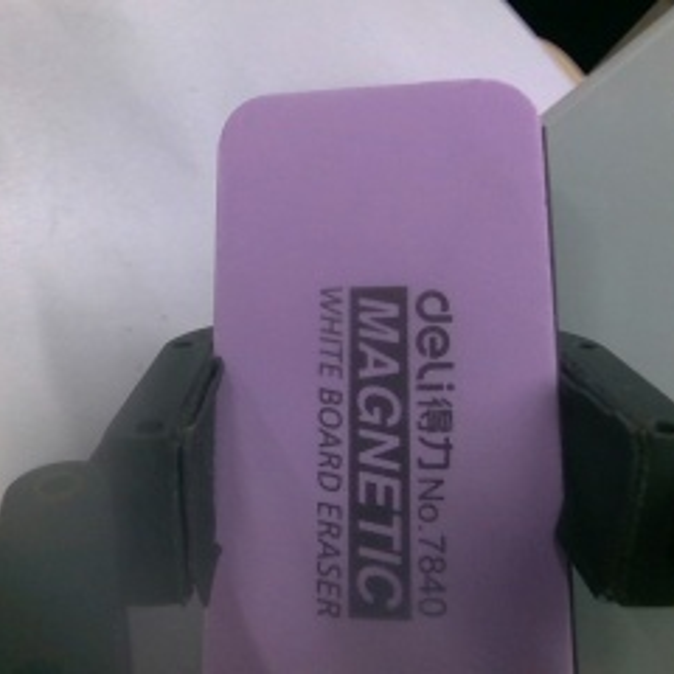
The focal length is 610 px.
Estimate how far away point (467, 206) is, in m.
0.078
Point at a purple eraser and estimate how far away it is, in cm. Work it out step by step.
Position in the image: (391, 571)
Opposite edges: (226, 377), (554, 377)
Size in the image = 554 - 226 = 328 px
Real size ≈ 4.1 cm
Depth = focal length * real size / size in the image = 610 * 4.1 / 328 = 7.6 cm
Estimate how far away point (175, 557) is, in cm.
6.8
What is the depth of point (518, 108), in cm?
8.0
